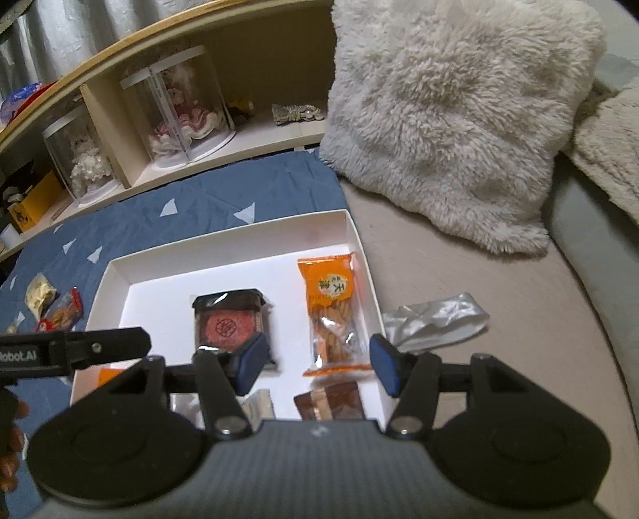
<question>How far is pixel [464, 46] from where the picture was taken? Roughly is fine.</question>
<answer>21cm from the camera.</answer>
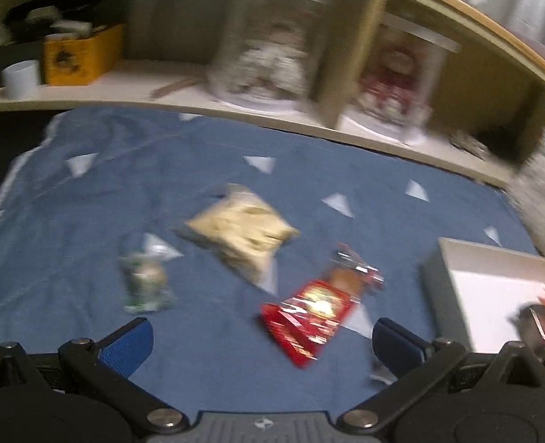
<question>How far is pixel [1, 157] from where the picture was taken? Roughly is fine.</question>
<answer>50cm from the camera.</answer>
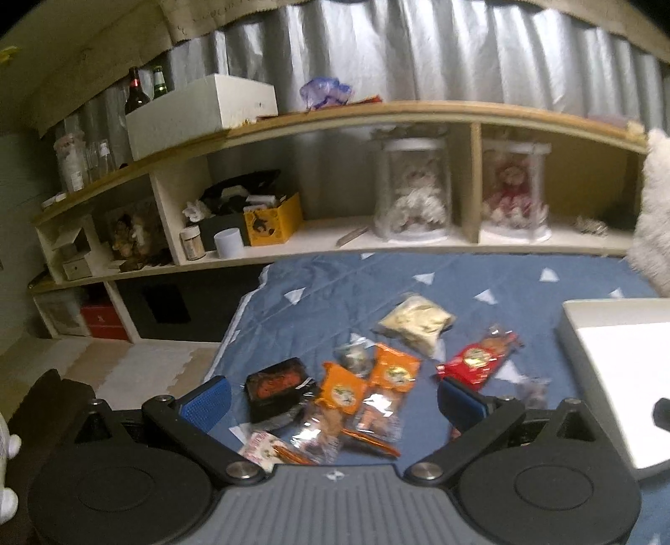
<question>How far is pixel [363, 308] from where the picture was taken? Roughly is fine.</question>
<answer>47cm from the camera.</answer>
